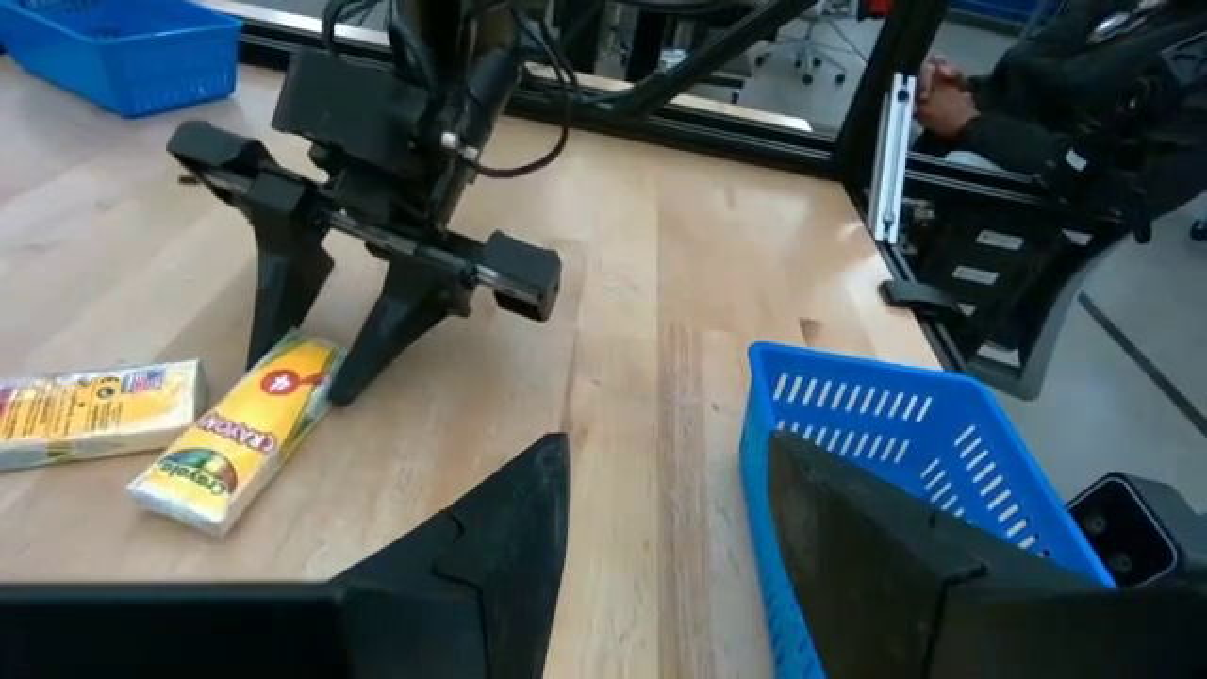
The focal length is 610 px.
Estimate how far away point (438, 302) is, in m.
0.26
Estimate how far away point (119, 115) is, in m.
0.43
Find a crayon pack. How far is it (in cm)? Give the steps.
Location: (242, 432)
Endpoints: (170, 515), (341, 351)
Apparent span = sqrt((341 - 170)^2 + (515 - 351)^2) = 237 px
True span ≈ 8.6 cm
Depth = focal length * true span / apparent span = 610 * 8.6 / 237 = 22.1 cm
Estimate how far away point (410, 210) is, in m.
0.25
